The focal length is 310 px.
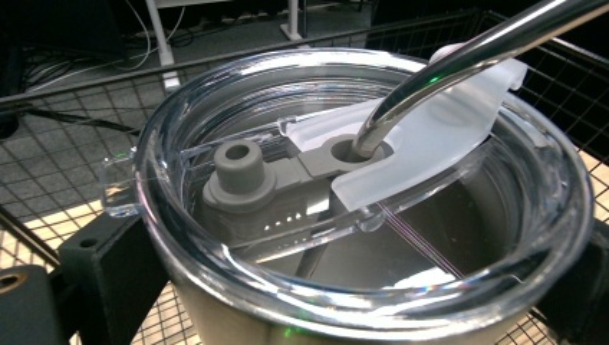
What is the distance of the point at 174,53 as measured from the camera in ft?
5.936

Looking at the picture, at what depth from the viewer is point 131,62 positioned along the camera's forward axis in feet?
5.492

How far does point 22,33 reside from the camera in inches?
59.10

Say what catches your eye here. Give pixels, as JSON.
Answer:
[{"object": "clear plastic lid", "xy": [359, 216]}, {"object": "metal straw", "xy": [458, 61]}]

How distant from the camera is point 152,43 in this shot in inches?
69.88

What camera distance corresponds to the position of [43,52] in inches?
66.63

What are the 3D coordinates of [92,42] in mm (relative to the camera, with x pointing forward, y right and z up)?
(1460, -1002, 616)

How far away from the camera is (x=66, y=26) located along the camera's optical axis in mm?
1426

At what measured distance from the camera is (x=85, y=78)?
1553mm

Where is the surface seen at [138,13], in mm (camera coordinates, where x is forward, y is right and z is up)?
(1637, -880, 842)

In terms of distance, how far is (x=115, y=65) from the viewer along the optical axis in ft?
5.422
